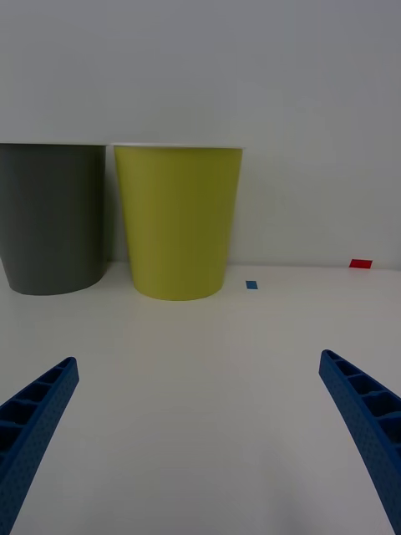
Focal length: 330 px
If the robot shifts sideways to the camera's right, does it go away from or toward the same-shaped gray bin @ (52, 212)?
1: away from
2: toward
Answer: 1
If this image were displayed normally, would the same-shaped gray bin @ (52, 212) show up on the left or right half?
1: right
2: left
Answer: 2
